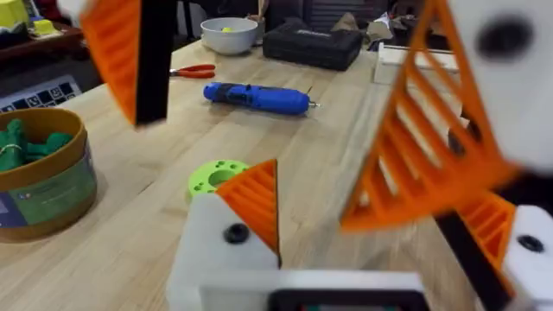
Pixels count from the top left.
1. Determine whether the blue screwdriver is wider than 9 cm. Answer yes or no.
No.
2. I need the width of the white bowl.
Looks like 14.4 cm.
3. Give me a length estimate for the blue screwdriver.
20.9 cm end to end.
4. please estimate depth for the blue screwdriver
The camera is 57.9 cm from the blue screwdriver.
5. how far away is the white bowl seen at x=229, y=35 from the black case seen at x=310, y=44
That's roughly 20.3 cm.
